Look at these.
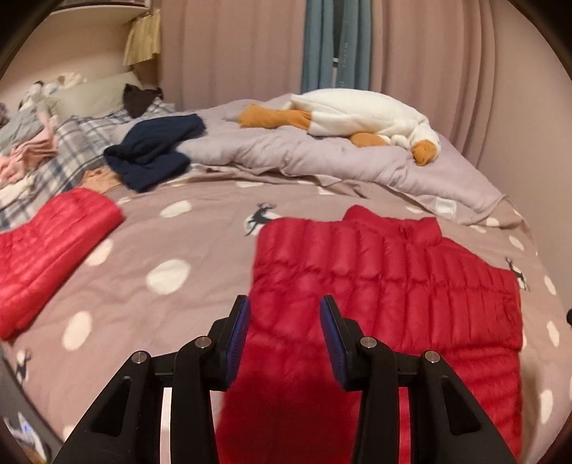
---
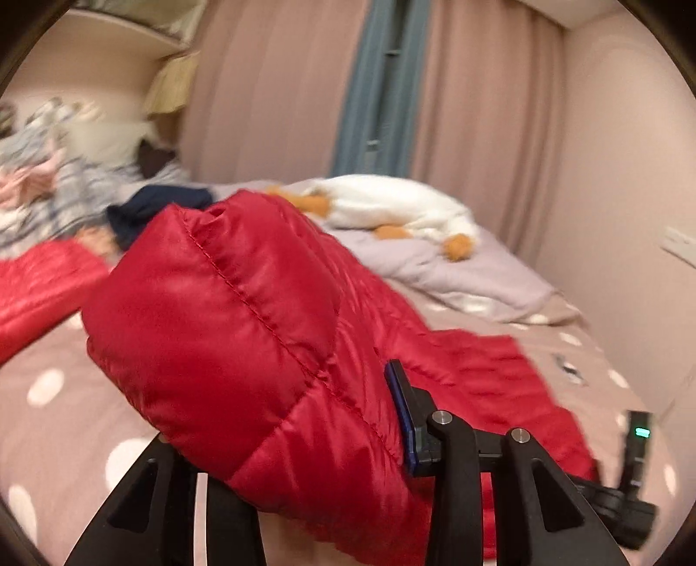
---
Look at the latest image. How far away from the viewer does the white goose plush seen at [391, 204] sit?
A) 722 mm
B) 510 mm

A)

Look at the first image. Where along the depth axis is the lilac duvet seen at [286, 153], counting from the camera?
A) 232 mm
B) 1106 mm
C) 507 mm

C)

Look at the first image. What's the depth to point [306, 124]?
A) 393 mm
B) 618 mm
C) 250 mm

B)

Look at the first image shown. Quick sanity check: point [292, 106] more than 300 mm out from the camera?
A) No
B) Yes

B)

